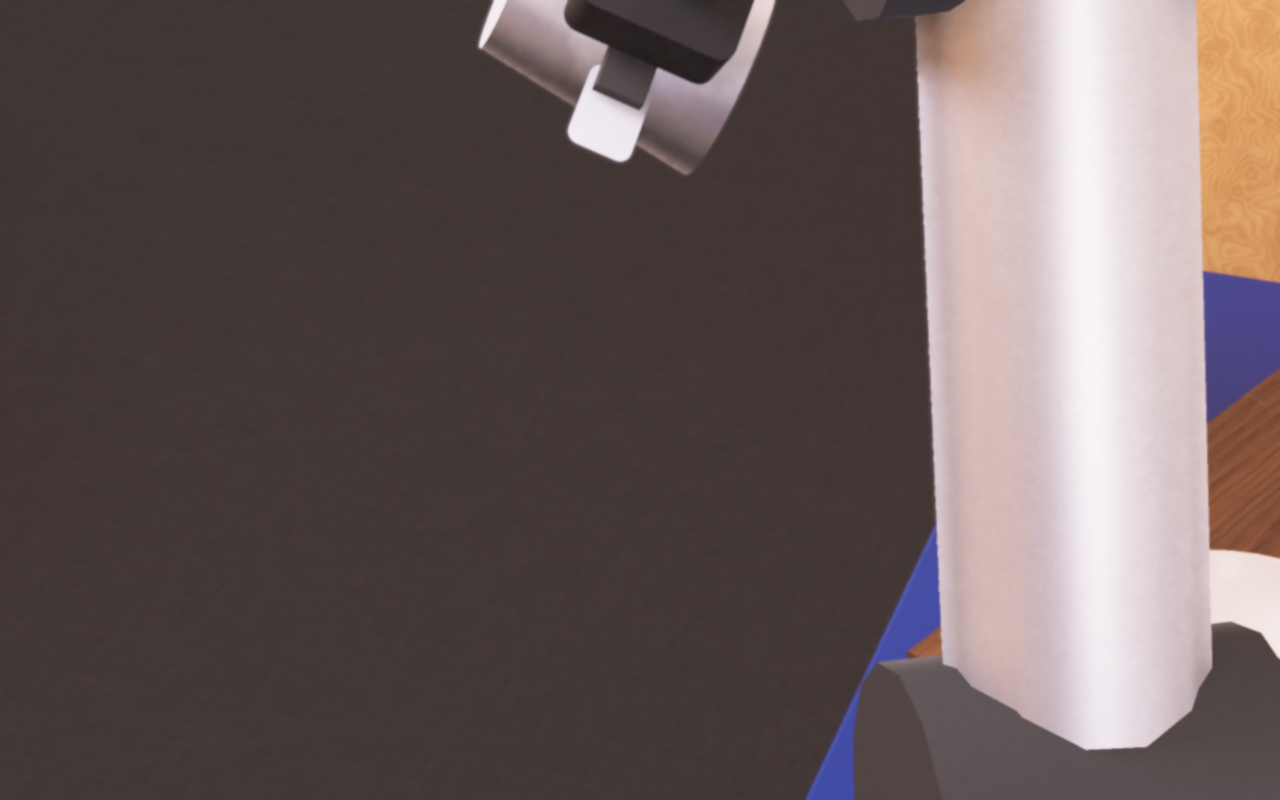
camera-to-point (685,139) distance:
110 centimeters.
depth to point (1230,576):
108 centimeters.
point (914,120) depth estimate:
368 centimeters.
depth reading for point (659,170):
355 centimeters.
